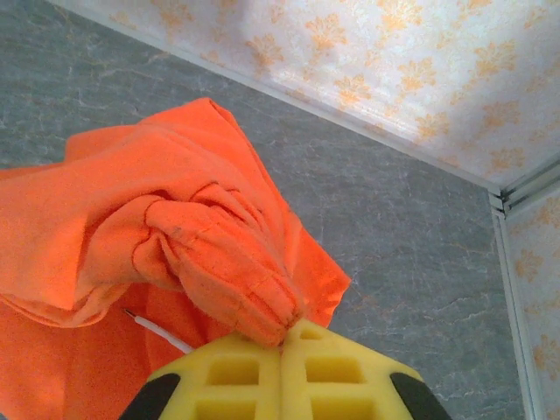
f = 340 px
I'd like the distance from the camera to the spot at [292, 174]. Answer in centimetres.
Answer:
45 centimetres, roughly.
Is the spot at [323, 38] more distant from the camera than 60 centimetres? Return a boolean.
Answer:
false
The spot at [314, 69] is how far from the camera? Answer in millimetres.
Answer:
Its depth is about 507 millimetres.
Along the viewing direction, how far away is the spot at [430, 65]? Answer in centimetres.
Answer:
Somewhere near 47 centimetres.
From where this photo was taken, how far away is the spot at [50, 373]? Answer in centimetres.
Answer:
Approximately 24 centimetres.
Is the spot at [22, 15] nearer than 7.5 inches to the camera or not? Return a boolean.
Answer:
false
